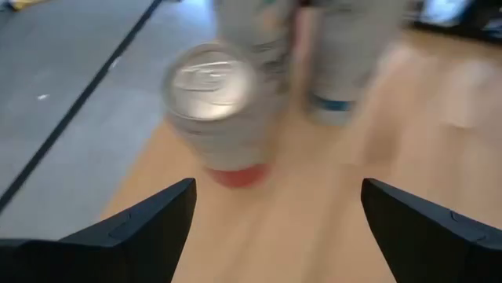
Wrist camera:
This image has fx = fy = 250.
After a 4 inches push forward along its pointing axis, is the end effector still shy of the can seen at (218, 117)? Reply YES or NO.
NO
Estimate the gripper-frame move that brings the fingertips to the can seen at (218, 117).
1.1 inches left, then 0.9 inches up, then 1.5 inches forward
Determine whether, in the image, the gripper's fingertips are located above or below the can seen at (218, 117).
below
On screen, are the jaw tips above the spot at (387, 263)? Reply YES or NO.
YES
